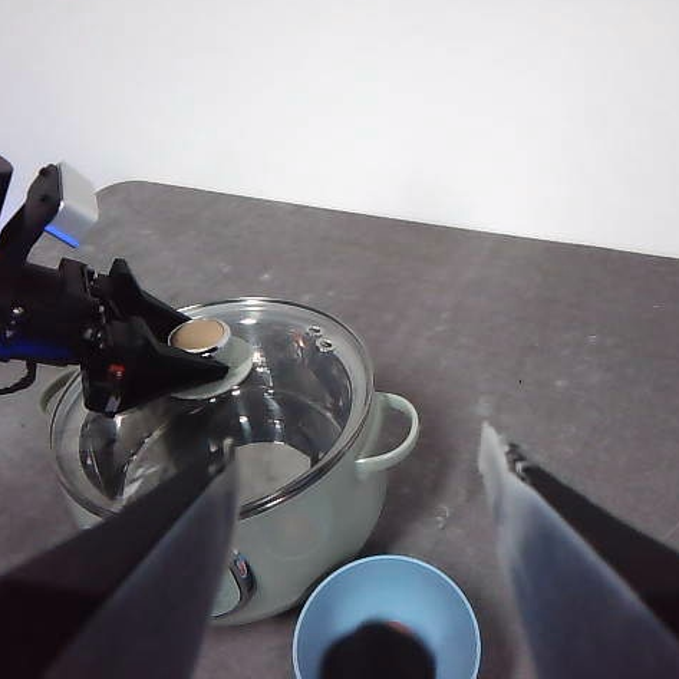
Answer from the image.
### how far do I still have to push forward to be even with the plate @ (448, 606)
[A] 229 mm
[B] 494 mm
[A]

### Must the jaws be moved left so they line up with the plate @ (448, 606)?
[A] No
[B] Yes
[A]

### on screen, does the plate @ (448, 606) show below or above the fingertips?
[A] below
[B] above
[A]

